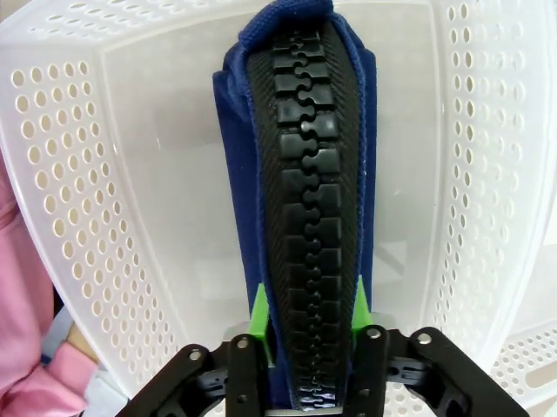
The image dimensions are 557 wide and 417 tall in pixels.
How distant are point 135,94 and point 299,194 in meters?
0.130

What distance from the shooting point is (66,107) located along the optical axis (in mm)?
124

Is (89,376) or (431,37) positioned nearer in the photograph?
(431,37)

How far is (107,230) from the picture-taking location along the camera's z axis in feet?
0.509

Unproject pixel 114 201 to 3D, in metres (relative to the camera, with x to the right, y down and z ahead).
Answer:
(-0.093, -0.007, 0.161)

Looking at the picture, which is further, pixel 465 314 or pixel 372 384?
pixel 465 314

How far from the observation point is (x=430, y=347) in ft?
0.289

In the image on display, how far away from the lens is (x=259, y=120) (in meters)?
0.069

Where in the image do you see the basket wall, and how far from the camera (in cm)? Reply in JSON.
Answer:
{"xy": [70, 216], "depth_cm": 12.9}

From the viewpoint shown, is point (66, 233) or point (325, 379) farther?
point (66, 233)

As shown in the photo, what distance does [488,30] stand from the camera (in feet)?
0.313

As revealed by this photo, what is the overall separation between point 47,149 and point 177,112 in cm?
7.0

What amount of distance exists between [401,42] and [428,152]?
6.2 centimetres

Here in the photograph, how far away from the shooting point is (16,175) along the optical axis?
0.326 feet

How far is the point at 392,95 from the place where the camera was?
0.148 meters

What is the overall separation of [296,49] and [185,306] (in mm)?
191

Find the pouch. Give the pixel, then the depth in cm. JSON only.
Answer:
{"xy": [305, 174], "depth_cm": 6.9}

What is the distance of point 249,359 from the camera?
0.309 ft

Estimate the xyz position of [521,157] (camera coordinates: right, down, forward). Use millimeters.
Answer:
(95, -22, 97)
